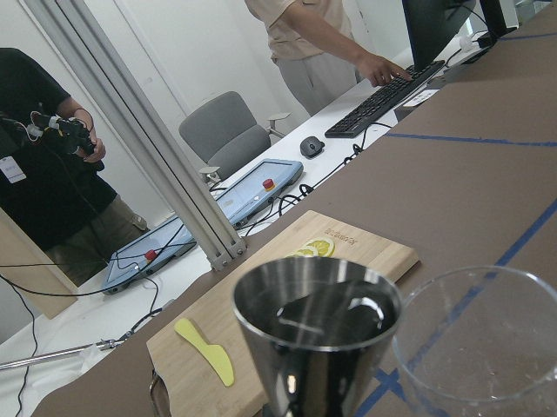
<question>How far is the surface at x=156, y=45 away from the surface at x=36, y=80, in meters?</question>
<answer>1.1 m</answer>
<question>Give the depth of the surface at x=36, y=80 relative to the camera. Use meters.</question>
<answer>1.5 m</answer>
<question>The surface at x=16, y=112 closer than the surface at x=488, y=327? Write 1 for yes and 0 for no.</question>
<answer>0</answer>
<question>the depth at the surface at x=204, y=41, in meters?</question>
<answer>2.6 m</answer>
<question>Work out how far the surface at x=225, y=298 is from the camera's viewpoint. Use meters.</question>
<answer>0.6 m</answer>
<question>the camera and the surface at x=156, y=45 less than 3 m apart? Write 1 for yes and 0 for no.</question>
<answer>1</answer>
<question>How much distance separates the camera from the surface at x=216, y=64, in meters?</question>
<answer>2.6 m</answer>
